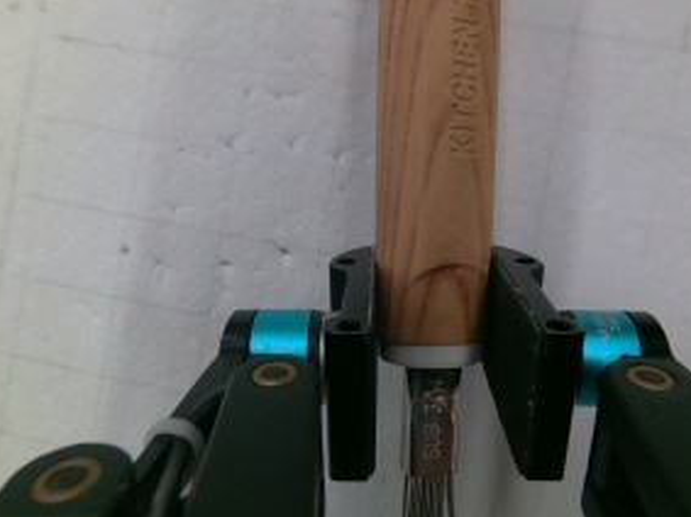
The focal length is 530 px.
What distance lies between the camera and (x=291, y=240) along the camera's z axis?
12.4cm

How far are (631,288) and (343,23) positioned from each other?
8.8 cm

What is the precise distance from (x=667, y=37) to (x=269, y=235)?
99mm

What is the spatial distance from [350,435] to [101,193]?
0.092m

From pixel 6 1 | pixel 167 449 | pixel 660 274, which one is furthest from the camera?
pixel 6 1

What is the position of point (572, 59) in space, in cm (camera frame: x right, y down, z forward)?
(5.0, -4.4, 11.5)

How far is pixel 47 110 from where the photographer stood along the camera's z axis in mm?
134

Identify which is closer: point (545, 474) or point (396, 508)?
point (545, 474)

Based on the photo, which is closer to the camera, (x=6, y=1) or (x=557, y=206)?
(x=557, y=206)

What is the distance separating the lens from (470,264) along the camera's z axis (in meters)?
0.080

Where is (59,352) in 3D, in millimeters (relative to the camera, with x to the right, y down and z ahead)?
(-69, 23, 133)

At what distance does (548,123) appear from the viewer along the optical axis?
115mm

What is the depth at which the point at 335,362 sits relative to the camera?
72 millimetres

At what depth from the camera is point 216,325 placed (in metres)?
0.127

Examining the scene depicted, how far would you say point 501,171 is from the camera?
0.117 meters

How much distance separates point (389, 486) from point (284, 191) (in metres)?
0.072

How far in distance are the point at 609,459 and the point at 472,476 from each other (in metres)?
0.058

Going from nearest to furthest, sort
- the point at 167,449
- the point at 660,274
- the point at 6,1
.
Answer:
the point at 167,449
the point at 660,274
the point at 6,1

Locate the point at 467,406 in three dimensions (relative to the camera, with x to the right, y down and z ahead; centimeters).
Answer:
(2.7, 3.3, 11.6)

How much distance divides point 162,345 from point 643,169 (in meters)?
0.117

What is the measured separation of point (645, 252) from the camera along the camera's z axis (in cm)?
11.2

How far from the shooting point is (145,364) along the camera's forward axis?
0.130 metres

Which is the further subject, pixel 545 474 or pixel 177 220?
pixel 177 220
